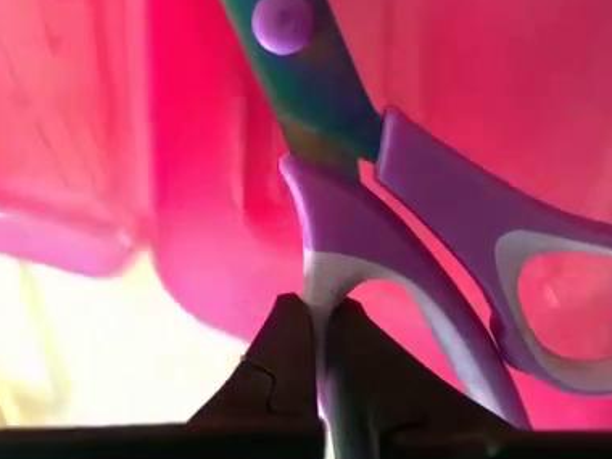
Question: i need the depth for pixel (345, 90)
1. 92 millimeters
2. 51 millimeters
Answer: 1.

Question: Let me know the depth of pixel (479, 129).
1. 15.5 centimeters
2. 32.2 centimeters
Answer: 1.

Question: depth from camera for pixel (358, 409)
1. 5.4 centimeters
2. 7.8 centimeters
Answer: 2.

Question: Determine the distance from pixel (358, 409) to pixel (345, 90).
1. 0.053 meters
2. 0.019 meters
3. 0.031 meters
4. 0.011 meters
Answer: 1.

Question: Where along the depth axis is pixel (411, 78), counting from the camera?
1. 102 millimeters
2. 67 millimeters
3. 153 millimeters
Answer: 3.

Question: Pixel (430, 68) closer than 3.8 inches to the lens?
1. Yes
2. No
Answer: 2.

